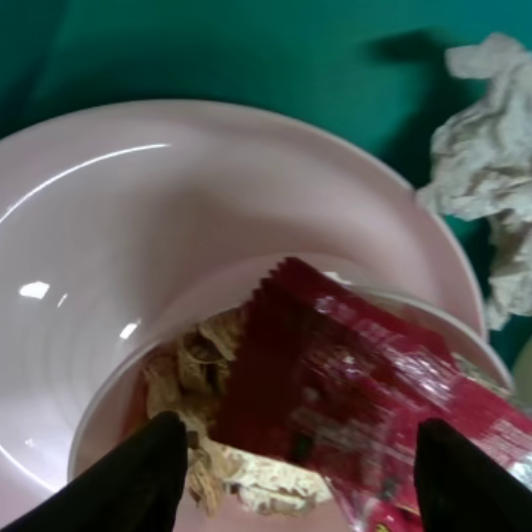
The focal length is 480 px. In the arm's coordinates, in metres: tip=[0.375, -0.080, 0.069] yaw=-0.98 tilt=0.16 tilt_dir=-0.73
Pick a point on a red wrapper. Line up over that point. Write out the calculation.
Red wrapper: pixel (346, 374)
Spot straight below the gripper: (297, 437)
Gap right in the image ≈ 0.011 m
Gap up in the image ≈ 0.012 m
Image right, in the arm's axes = (cos(yaw), sin(yaw)) = (cos(-0.98), sin(-0.98)) = (0.557, -0.830)
Image up, in the arm's axes = (-sin(yaw), cos(yaw)) = (0.830, 0.557)
Move = gap right × image right + gap up × image up = 0.011 × (0.557, -0.830) + 0.012 × (0.830, 0.557) = (0.016, -0.002) m
Target = tip + move = (0.375, -0.080) + (0.016, -0.002) = (0.391, -0.082) m
Length of the move = √(0.016² + (-0.002)²) = 0.016 m
Lined up before moving (within 0.02 m)? 0.016 < 0.02, so yes
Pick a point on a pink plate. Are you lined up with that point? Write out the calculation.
Pink plate: pixel (135, 197)
Spot straight below the gripper: (297, 437)
Gap right in the image ≈ -0.036 m
Gap up in the image ≈ 0.034 m
Image right, in the arm's axes = (cos(yaw), sin(yaw)) = (cos(-0.98), sin(-0.98)) = (0.557, -0.830)
Image up, in the arm's axes = (-sin(yaw), cos(yaw)) = (0.830, 0.557)
Move = gap right × image right + gap up × image up = -0.036 × (0.557, -0.830) + 0.034 × (0.830, 0.557) = (0.008, 0.049) m
Target = tip + move = (0.375, -0.080) + (0.008, 0.049) = (0.383, -0.031) m
Length of the move = √(0.008² + 0.049²) = 0.050 m
Lined up (within 0.02 m)? 0.050 ≥ 0.02, so no
